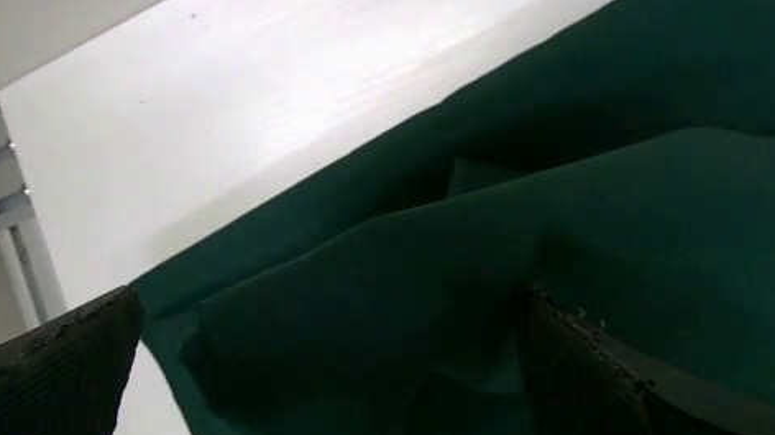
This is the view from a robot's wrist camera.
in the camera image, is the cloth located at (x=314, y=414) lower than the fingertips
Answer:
Yes.
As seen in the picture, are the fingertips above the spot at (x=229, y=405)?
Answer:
Yes.
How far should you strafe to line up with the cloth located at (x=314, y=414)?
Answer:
0.3 cm to the left.
